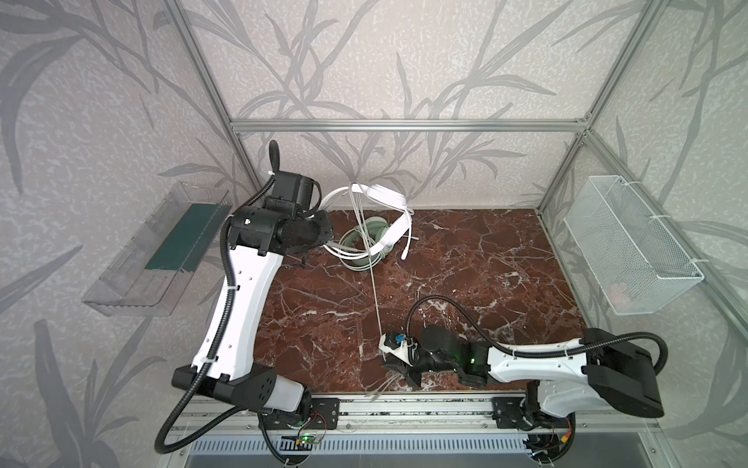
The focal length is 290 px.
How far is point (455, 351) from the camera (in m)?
0.599
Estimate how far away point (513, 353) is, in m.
0.545
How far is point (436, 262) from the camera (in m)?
1.069
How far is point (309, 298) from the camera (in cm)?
97.2
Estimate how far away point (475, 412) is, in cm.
76.5
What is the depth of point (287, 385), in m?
0.585
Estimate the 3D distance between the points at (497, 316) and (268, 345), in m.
0.723
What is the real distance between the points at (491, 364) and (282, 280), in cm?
74.5
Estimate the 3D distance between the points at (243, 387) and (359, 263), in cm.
66.2
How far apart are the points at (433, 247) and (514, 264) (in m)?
0.302
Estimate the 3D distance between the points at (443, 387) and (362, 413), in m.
0.232
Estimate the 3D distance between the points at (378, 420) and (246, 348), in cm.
49.2
